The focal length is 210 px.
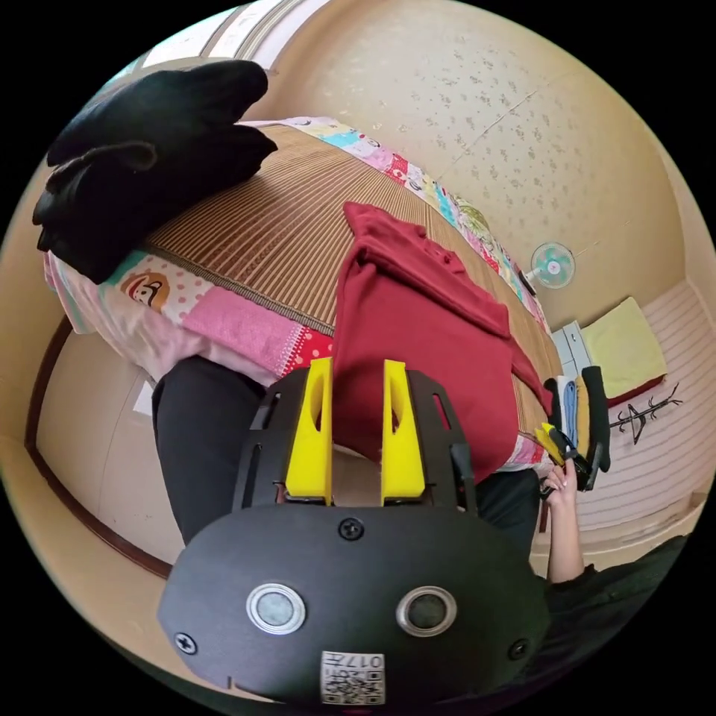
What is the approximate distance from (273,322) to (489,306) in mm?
572

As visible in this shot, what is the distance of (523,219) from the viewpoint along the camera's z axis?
4.138 feet

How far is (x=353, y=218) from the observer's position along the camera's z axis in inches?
15.36

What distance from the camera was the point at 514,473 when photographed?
0.51m

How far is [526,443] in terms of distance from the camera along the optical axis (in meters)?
0.47

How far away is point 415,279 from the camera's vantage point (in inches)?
15.16

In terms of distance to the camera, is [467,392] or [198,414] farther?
[467,392]

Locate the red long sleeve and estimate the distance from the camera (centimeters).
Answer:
(425, 334), 36.7 centimeters

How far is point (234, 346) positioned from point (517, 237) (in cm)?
233.6

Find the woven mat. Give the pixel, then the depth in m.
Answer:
(285, 223), 0.313 m

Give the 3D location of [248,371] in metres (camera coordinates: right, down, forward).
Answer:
(-0.129, 0.006, 0.223)

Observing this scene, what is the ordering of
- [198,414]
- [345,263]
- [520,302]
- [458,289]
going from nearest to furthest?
[198,414] < [345,263] < [458,289] < [520,302]

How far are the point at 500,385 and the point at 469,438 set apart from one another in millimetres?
188

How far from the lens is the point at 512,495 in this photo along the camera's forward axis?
442 millimetres

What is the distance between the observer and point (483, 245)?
1.15 m

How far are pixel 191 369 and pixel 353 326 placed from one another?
0.710ft

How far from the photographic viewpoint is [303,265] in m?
0.30

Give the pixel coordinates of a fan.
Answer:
(553, 264)

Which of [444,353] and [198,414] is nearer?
[198,414]

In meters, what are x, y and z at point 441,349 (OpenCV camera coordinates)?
(0.152, -0.031, 0.378)
